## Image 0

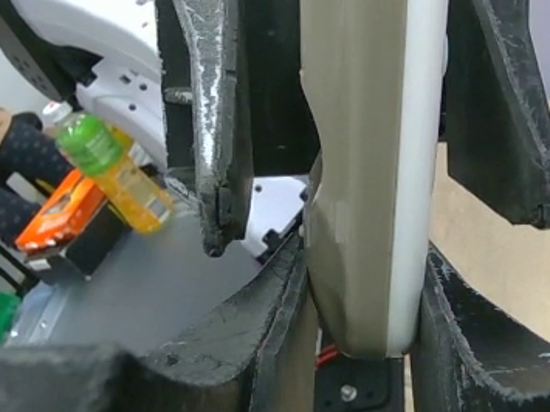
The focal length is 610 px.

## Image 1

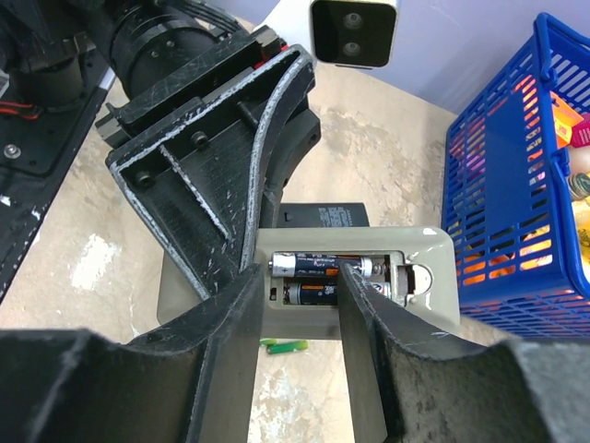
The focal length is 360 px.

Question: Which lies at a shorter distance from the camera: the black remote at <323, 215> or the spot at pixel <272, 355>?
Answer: the spot at pixel <272, 355>

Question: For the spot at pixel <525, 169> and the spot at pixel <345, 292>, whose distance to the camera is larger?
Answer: the spot at pixel <525, 169>

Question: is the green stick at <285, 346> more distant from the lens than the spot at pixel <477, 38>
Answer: no

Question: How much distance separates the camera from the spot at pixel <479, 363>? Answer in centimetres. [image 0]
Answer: ~7.0 cm

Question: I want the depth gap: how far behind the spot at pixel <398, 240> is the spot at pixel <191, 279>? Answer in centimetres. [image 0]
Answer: ~68.8 cm

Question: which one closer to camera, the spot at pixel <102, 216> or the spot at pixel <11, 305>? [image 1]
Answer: the spot at pixel <11, 305>

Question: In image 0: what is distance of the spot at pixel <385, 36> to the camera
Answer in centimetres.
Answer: ~8.3 cm

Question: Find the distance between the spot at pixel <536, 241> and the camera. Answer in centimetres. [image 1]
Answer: ~35.1 cm

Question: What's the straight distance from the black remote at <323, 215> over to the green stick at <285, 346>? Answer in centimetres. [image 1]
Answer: ~16.2 cm

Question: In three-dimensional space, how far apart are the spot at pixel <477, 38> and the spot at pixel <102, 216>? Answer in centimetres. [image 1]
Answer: ~60.3 cm

